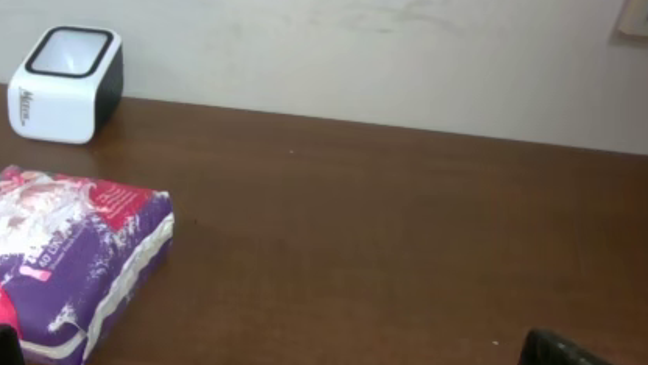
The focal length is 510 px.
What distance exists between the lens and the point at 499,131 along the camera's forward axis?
64.8 centimetres

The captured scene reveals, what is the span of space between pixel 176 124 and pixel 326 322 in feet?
1.072

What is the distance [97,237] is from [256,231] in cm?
14.7

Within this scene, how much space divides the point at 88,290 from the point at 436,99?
1.555 feet

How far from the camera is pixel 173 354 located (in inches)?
11.60

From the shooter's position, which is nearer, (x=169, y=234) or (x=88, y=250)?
(x=88, y=250)

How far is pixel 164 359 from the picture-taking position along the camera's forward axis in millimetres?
290

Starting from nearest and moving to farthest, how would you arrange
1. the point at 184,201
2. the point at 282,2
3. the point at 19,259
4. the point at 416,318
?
the point at 19,259 < the point at 416,318 < the point at 184,201 < the point at 282,2

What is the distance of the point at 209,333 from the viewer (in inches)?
12.33

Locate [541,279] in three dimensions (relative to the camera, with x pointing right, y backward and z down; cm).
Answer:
(16.6, -41.3, 7.5)

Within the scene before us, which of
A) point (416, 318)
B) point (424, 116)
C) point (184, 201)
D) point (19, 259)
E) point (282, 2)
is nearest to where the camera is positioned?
point (19, 259)

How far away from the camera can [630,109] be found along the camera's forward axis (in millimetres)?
636

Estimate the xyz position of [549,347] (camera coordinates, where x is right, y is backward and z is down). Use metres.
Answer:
(0.038, -0.091, 0.028)

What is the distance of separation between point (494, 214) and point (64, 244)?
374 mm

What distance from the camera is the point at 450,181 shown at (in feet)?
1.753

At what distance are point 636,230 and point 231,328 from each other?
0.396m

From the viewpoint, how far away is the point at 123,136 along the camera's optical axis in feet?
1.715

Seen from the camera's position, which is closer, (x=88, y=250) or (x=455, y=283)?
(x=88, y=250)

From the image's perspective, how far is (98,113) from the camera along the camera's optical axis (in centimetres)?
49.7

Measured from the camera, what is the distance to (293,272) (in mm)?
376

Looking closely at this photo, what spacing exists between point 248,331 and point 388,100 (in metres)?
0.382

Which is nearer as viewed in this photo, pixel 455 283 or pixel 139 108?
pixel 455 283

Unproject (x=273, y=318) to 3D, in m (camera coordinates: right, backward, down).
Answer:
(-0.034, -0.332, 0.089)
